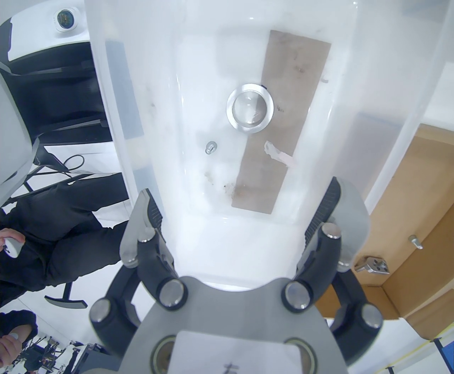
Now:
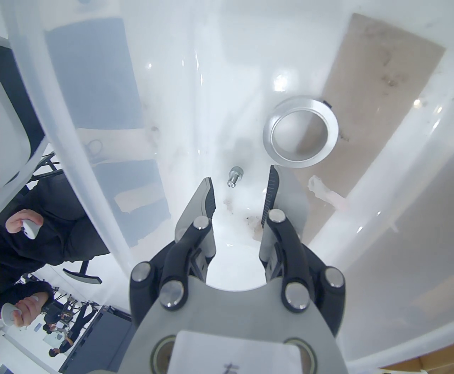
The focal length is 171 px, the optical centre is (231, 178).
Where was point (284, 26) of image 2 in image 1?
[231, 40]
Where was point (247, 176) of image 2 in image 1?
[220, 147]
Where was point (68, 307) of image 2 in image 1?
[50, 351]
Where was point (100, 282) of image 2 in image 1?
[85, 305]
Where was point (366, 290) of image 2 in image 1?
hidden
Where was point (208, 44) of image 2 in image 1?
[184, 54]
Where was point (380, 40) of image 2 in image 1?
[289, 44]
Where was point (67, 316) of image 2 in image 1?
[49, 360]
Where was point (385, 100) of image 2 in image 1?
[300, 82]
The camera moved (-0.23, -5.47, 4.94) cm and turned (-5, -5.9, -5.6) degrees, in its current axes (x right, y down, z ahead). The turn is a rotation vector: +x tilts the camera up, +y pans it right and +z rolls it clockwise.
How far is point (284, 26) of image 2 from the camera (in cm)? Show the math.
In image 1: (231, 40)
Lens distortion: too large to triangulate
Estimated depth ≈ 9.8 cm
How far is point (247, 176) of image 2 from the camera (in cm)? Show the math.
In image 1: (220, 147)
Lens distortion: small
Without the rotation = (220, 147) rotated by (5, 5.9, 5.6) degrees = (241, 131)
Disparity in y = 131 - 176 = -45 px
Pixels from centre = 131 - 178 = -47 px
Depth = (focal length · move down - pixels from centre · move ahead) / disparity = (171 · (-5.47) - (-47) · 4.94) / (-45) = (-935.37 - (-232.18)) / (-45) = -703.19 / (-45) = 15.6 cm
